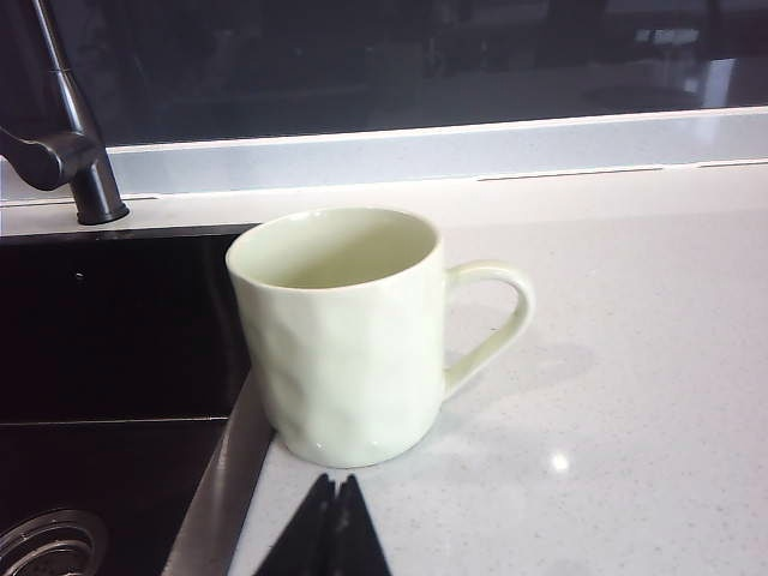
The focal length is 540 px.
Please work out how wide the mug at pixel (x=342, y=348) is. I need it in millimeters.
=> The mug at pixel (x=342, y=348): about 122 millimeters.
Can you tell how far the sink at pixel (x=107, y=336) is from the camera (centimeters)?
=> I'd estimate 51.3 centimeters.
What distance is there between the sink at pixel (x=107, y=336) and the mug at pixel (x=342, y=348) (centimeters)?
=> Looks like 39.6 centimeters.
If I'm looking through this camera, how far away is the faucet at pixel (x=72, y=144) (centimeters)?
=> Close to 49.9 centimeters.
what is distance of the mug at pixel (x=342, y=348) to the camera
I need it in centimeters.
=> Somewhere near 20.5 centimeters.
